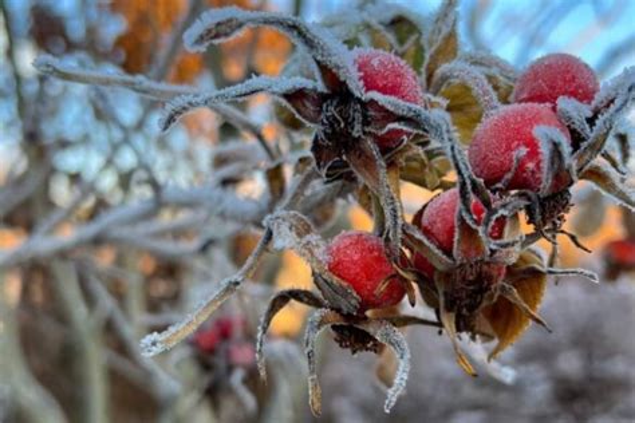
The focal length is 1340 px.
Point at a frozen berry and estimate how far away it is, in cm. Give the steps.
Location: (509, 142)
Opposite edges: (484, 180), (545, 106)
Span in the image = sqrt((545 - 484)^2 + (180 - 106)^2) = 96 px
Actual span ≈ 1.5 cm
Depth = focal length * actual span / span in the image = 1340 * 1.5 / 96 = 20.9 cm
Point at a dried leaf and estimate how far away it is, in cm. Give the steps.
Location: (511, 312)
Opposite edges: (490, 359), (537, 256)
Span in the image = sqrt((537 - 490)^2 + (359 - 256)^2) = 113 px
Actual span ≈ 2.1 cm
Depth = focal length * actual span / span in the image = 1340 * 2.1 / 113 = 24.9 cm
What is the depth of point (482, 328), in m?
0.245
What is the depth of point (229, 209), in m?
0.306
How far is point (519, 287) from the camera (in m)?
0.241
